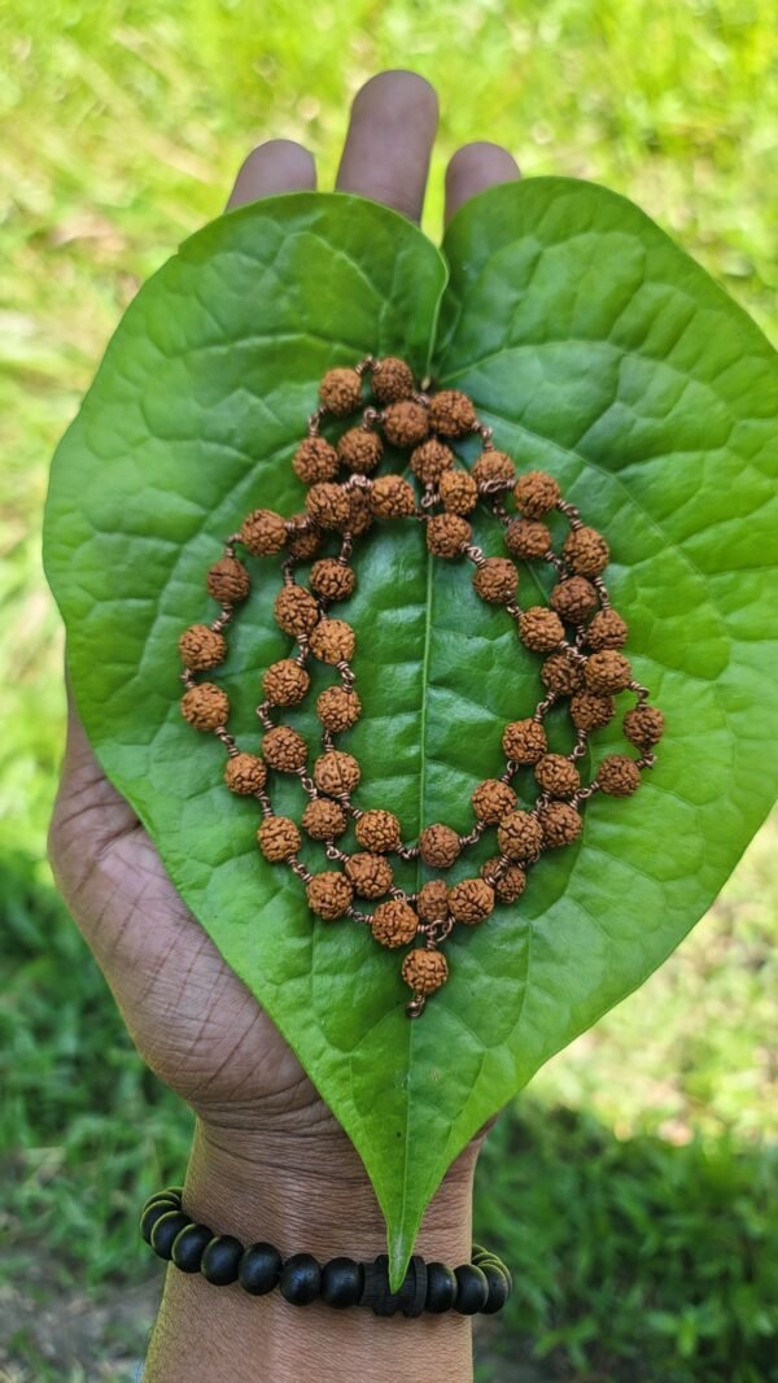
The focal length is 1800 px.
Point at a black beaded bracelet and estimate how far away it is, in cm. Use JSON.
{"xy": [320, 1278], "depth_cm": 33.7}
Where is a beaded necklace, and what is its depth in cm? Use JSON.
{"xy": [333, 644], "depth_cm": 33.0}
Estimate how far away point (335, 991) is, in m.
0.319
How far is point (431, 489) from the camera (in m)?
0.338
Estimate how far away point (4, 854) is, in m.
0.487
